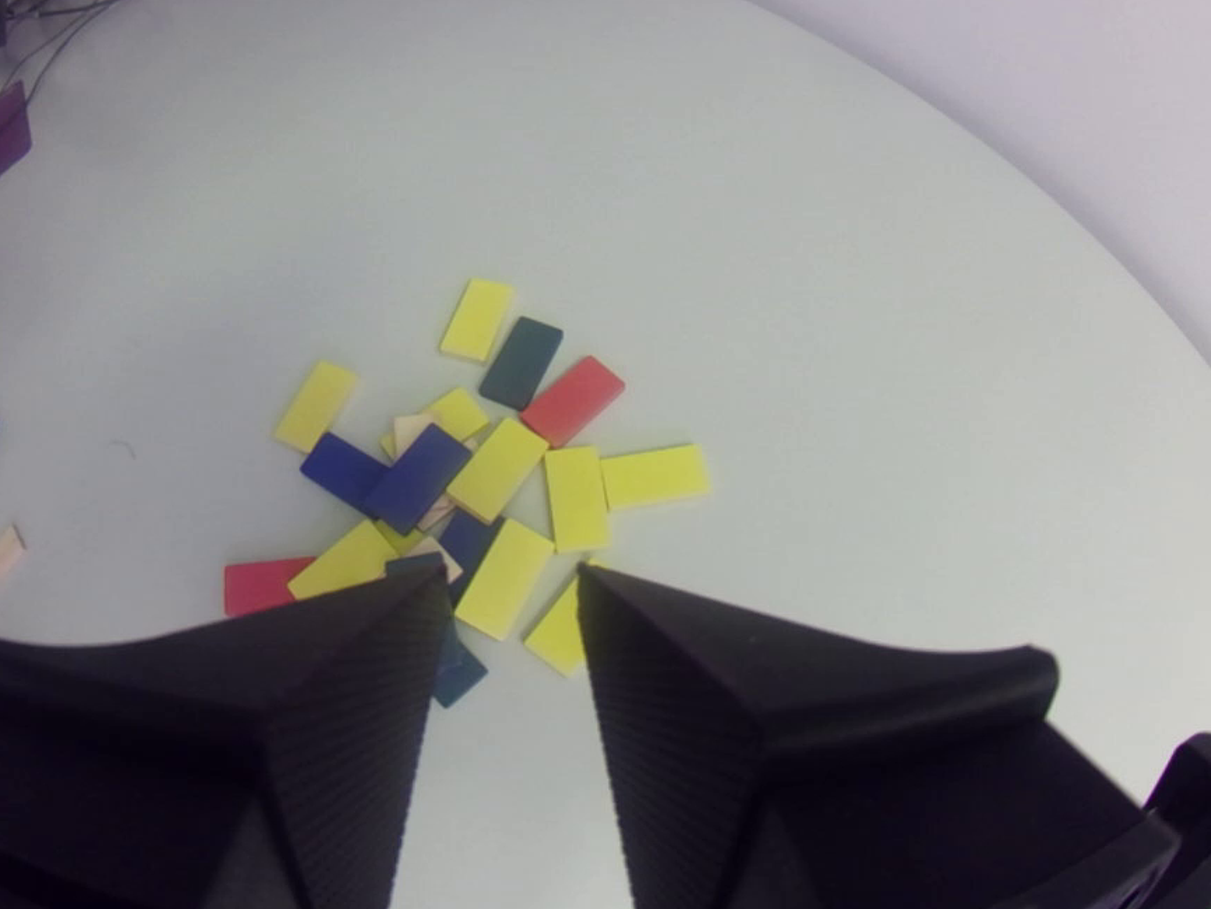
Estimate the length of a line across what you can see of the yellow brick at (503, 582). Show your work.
Actual size ≈ 4.2 cm
Edges: (477, 629), (532, 530)
Apparent size = sqrt((532 - 477)^2 + (629 - 530)^2) = 113 px
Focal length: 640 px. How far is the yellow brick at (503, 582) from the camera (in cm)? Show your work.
Depth = focal length * actual size / apparent size = 640 * 4.2 / 113 = 23.8 cm
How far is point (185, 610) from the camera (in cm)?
23.5
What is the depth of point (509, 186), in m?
0.332
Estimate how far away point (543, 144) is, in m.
0.347
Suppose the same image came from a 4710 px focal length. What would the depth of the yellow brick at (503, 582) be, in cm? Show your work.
Depth = focal length * actual size / apparent size = 4710 * 4.2 / 113 = 175.1 cm
